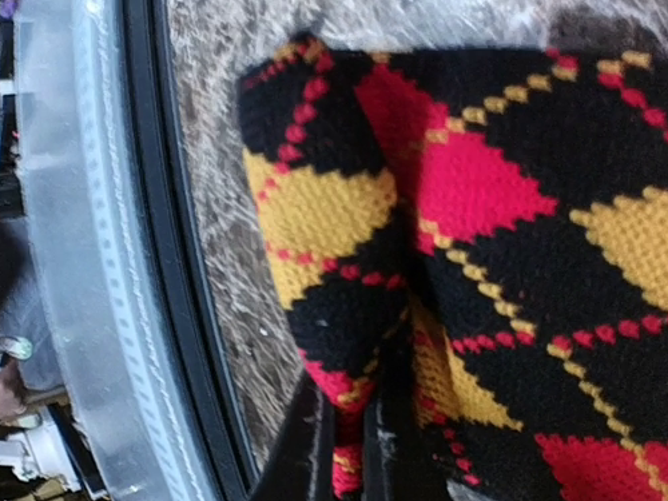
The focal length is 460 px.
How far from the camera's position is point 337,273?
69 mm

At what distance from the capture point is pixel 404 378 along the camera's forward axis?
80 mm

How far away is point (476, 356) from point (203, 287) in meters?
0.109

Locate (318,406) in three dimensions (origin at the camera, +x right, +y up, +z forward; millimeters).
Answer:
(-2, -23, 66)

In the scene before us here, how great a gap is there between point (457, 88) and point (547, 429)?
2.20 inches

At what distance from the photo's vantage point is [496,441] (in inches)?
2.91

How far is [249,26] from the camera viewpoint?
0.111 metres

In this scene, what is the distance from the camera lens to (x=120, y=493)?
44.0 centimetres

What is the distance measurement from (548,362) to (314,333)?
0.120ft

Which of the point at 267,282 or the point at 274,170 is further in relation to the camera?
the point at 267,282

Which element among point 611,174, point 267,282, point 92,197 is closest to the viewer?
point 611,174

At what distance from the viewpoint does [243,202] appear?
4.99 inches

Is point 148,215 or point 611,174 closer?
point 611,174

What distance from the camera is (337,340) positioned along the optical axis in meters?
0.071

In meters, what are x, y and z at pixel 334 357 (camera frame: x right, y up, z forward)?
(0.000, -0.017, 0.071)

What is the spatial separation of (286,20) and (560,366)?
9.4 centimetres

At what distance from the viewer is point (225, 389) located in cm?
16.2

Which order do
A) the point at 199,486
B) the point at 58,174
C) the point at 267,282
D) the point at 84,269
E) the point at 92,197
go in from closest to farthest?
1. the point at 267,282
2. the point at 199,486
3. the point at 92,197
4. the point at 84,269
5. the point at 58,174

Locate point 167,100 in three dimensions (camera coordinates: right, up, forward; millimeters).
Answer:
(-61, 53, 152)

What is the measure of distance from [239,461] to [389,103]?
159mm

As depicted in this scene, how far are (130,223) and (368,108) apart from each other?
0.517 ft

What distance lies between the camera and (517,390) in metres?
0.067
